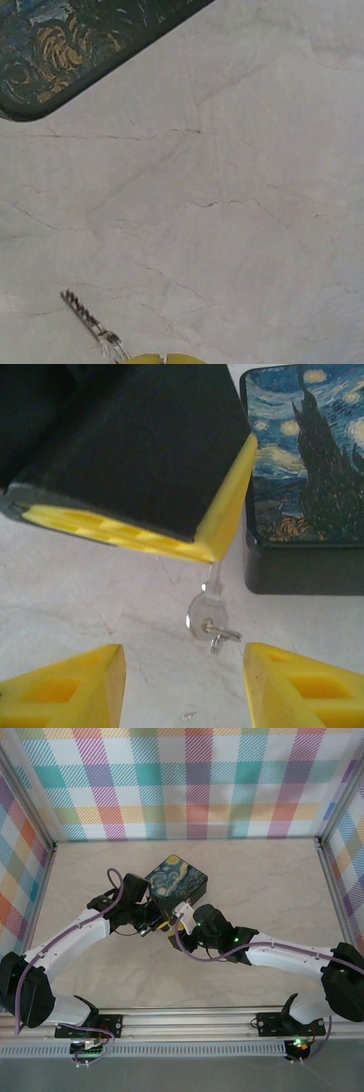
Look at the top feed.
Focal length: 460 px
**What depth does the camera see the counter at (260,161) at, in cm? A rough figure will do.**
approx. 33cm

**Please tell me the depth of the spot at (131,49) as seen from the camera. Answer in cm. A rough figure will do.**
approx. 14cm

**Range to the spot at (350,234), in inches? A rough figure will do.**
approx. 18in

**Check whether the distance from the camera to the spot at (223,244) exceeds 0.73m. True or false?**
false

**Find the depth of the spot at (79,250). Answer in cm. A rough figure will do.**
approx. 25cm

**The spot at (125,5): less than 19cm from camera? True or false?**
true

